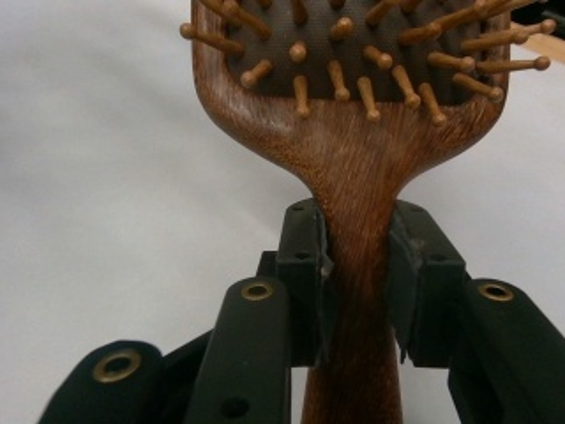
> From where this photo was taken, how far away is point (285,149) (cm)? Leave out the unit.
8.3
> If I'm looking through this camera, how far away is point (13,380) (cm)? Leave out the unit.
16.9
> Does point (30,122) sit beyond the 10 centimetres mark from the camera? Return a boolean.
true
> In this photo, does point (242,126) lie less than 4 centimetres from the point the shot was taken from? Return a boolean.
false
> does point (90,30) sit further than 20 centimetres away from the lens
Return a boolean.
true
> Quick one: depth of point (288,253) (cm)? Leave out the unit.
7.4
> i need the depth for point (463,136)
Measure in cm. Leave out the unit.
8.2
